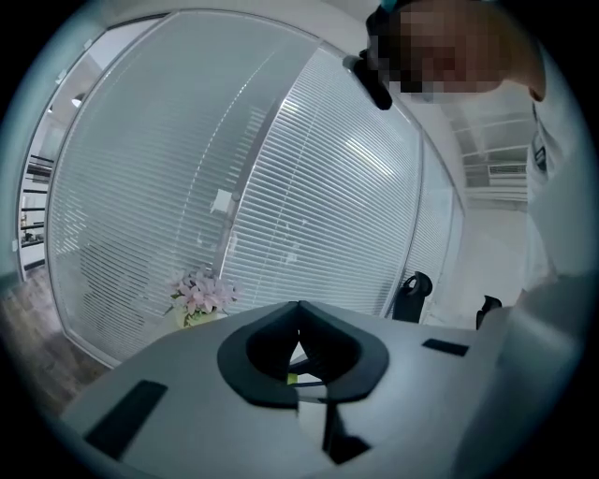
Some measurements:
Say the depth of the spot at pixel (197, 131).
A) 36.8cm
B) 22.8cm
A
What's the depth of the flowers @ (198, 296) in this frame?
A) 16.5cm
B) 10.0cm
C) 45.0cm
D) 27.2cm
D
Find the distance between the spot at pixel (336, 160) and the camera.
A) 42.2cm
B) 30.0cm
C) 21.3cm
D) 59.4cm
D
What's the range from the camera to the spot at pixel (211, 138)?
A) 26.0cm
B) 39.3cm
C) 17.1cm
B
